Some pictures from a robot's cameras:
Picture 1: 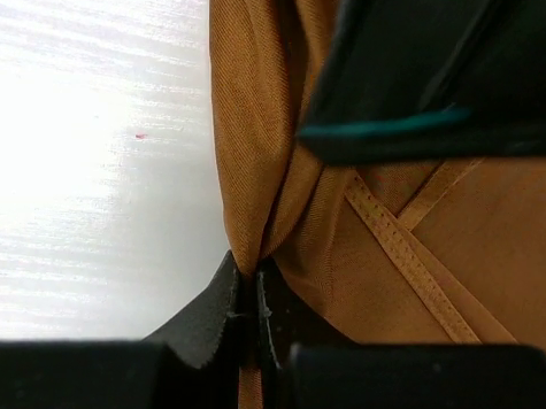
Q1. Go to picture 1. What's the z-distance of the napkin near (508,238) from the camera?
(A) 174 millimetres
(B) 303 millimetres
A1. A

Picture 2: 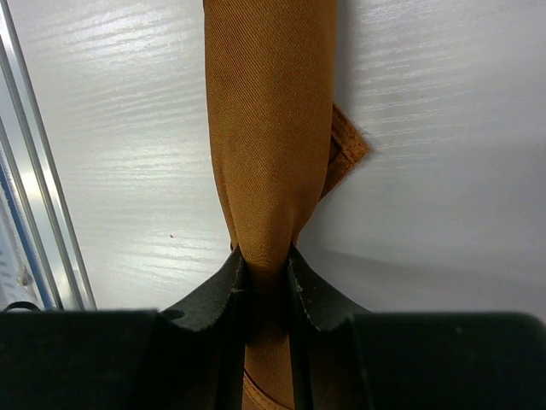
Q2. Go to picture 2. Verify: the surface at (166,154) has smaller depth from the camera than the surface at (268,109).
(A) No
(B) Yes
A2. A

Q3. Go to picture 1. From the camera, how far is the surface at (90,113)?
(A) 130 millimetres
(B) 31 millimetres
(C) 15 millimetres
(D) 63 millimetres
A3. A

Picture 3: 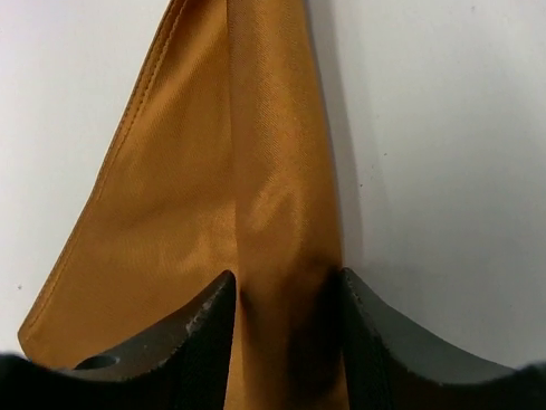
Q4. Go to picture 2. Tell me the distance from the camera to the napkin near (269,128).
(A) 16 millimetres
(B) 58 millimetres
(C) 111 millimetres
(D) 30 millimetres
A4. C

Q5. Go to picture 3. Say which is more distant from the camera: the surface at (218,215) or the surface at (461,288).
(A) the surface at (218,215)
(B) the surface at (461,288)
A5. A

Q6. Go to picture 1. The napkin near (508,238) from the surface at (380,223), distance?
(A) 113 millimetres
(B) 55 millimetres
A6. B

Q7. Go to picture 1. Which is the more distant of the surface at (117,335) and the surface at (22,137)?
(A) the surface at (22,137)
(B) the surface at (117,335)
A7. B

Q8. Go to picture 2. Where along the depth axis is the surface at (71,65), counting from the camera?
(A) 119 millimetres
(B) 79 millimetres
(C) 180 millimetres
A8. C

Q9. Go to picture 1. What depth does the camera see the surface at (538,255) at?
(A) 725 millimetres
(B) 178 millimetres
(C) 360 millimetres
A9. B

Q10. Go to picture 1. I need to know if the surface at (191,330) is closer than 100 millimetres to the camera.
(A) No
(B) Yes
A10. B

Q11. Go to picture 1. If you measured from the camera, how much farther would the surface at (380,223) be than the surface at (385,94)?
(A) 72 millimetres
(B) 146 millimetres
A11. A

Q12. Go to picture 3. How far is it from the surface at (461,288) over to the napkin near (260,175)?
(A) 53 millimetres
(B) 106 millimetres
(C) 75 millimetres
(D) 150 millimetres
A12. C

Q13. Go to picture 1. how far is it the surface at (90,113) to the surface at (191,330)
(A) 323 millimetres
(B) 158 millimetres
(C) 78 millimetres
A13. C

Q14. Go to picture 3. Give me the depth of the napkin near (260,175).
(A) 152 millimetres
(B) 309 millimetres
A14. A

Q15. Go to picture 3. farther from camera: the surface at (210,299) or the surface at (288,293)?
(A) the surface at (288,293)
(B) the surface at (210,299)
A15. A

